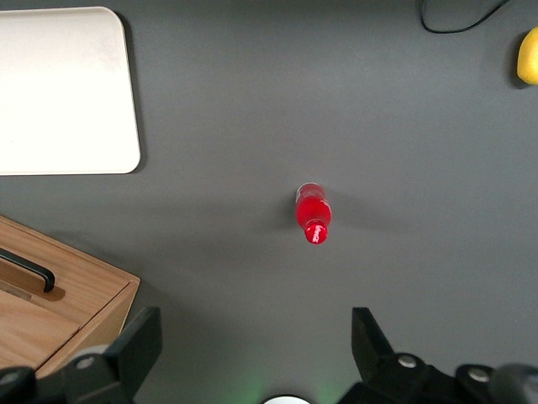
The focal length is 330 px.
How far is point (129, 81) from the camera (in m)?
0.549
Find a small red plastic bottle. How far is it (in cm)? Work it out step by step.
Pixel: (314, 216)
Edges: (296, 213), (331, 213)
Apparent size = 331 - 296 = 35 px
Actual size ~ 5.0 cm
Depth = focal length * actual size / apparent size = 330 * 5.0 / 35 = 47.1 cm
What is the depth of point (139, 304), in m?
0.668
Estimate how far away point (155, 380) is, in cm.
71.7
